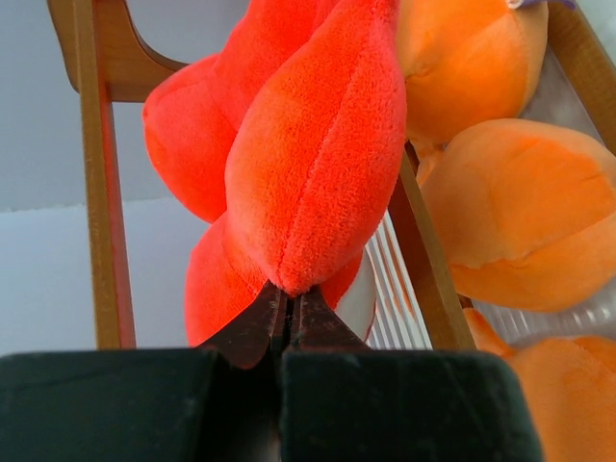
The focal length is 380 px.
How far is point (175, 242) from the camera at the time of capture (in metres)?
0.497

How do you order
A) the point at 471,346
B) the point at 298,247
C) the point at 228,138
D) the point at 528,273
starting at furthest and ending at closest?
the point at 228,138 → the point at 528,273 → the point at 471,346 → the point at 298,247

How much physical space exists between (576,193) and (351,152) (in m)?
0.124

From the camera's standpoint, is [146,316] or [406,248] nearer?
[406,248]

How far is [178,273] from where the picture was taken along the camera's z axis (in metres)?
0.476

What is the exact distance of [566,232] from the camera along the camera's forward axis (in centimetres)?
17.1

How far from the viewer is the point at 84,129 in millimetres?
177

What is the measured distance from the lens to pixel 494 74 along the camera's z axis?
0.214 m

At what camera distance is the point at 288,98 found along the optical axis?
0.116 metres

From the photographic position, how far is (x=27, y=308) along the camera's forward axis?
40.6 centimetres

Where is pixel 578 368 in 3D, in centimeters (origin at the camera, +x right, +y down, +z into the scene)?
(12.9, 6.4, 18.0)

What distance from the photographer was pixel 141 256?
473 mm

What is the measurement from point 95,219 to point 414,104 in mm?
198

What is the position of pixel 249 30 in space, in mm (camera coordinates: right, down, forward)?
(-31, -104, 189)

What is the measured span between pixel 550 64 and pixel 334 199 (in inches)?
8.71

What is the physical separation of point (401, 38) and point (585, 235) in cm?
14.9

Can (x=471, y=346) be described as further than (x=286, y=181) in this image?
Yes

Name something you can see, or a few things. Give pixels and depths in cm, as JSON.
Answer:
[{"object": "red toy", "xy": [308, 155], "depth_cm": 11.2}]
